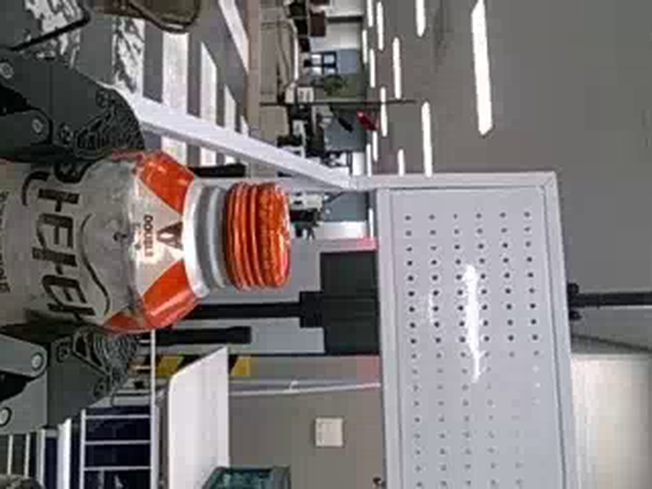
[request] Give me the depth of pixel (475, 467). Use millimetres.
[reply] 451 mm.
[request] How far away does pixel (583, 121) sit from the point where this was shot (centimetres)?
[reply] 258.2 cm.
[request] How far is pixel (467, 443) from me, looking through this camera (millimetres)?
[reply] 453 mm.
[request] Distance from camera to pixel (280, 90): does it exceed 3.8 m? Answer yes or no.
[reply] Yes.
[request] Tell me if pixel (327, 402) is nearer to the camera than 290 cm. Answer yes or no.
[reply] Yes.
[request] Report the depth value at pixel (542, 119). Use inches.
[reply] 119.0 in.
